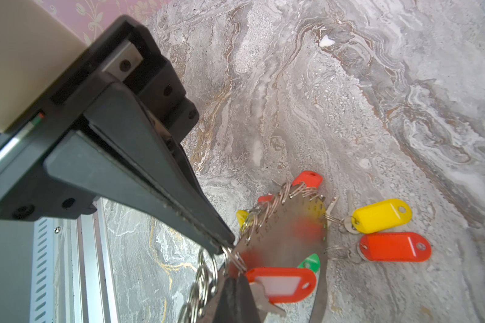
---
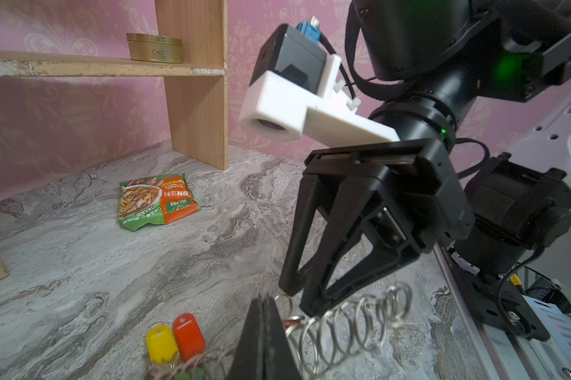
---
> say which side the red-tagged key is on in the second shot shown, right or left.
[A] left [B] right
A
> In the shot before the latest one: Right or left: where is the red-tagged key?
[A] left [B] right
B
